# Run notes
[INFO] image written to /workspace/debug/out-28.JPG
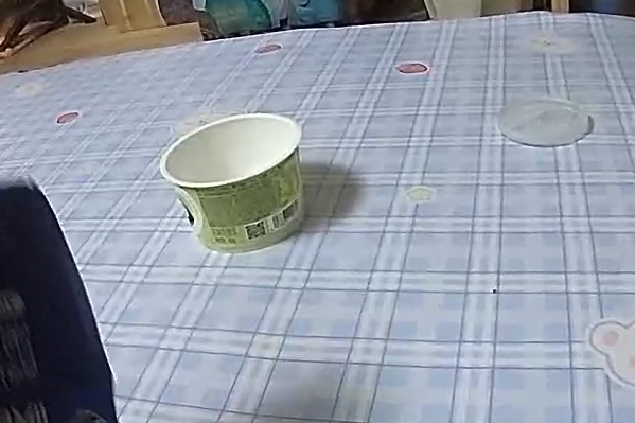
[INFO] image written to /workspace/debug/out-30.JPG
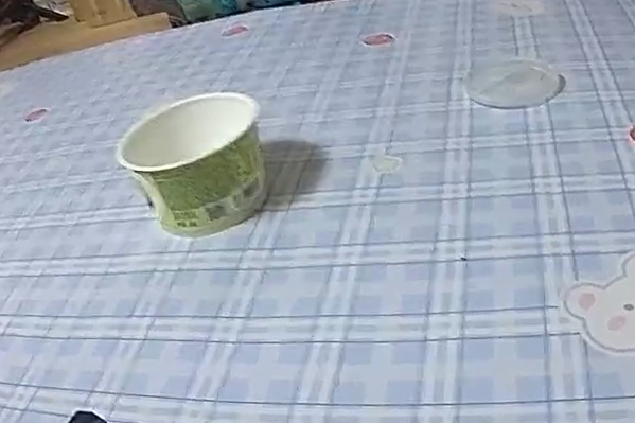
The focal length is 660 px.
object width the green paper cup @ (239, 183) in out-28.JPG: 2.9 in.
